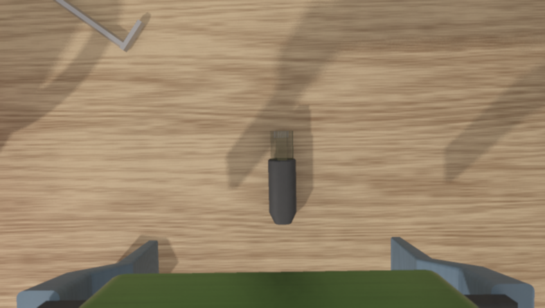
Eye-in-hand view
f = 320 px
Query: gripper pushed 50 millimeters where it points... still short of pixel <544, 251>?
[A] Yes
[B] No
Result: [B] No
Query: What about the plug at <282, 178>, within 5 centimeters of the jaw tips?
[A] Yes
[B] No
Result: [A] Yes
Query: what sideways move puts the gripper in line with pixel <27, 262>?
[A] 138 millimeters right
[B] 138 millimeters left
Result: [B] 138 millimeters left
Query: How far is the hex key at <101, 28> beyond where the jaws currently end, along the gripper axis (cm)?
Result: 2.0 centimeters
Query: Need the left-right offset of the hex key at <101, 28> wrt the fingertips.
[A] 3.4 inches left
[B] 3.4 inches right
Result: [A] 3.4 inches left
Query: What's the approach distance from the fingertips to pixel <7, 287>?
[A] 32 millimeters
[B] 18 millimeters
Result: [A] 32 millimeters
